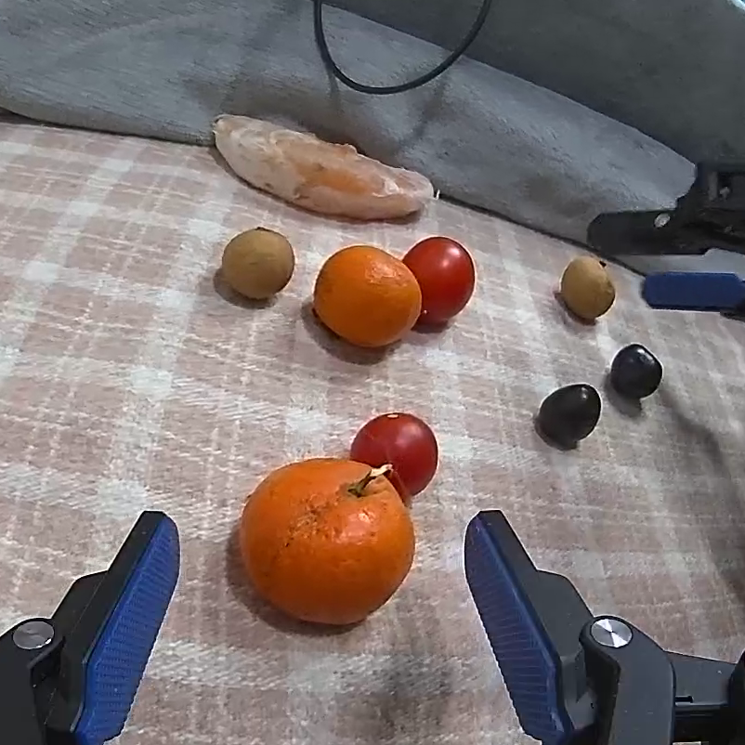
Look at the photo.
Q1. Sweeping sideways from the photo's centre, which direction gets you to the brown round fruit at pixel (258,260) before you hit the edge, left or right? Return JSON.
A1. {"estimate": "left"}

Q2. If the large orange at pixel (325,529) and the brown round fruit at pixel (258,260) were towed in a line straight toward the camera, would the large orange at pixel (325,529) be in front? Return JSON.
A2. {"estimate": "yes"}

